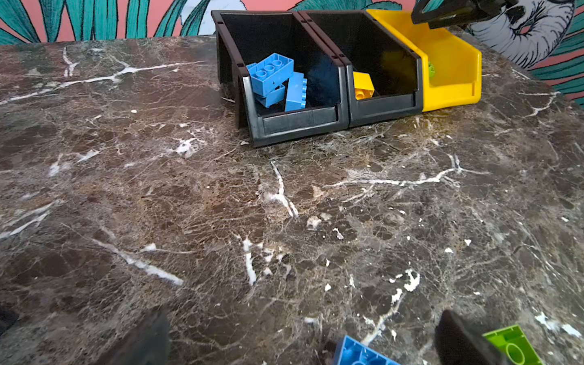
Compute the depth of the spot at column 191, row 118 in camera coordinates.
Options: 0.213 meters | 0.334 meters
0.334 meters
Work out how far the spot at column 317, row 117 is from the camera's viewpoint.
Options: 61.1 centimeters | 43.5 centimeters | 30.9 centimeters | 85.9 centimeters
30.9 centimeters
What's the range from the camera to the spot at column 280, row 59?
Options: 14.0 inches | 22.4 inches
14.0 inches
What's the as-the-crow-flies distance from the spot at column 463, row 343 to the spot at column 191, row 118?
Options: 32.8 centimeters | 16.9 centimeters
32.8 centimeters
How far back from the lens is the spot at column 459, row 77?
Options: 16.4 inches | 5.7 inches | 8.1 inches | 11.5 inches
16.4 inches
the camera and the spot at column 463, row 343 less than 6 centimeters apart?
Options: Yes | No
No
